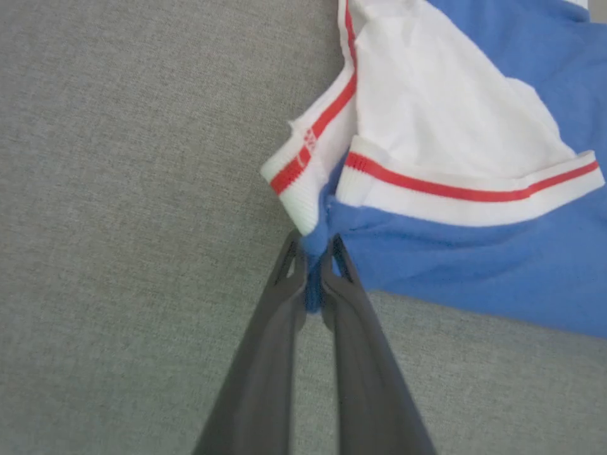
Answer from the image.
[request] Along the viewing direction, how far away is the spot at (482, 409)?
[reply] 156 millimeters
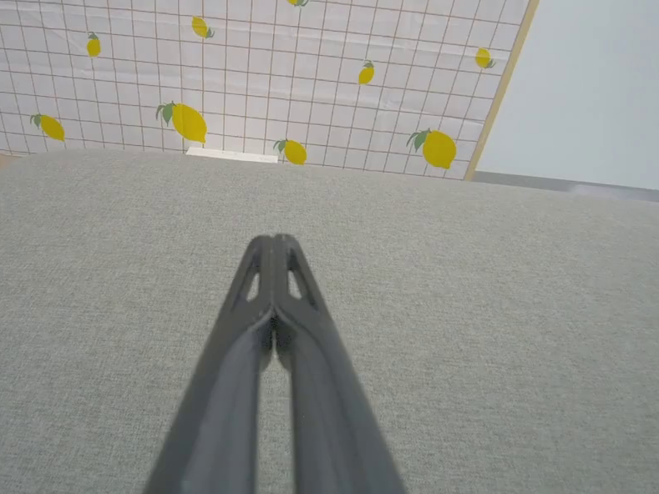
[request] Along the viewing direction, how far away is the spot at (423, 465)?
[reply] 206 millimeters
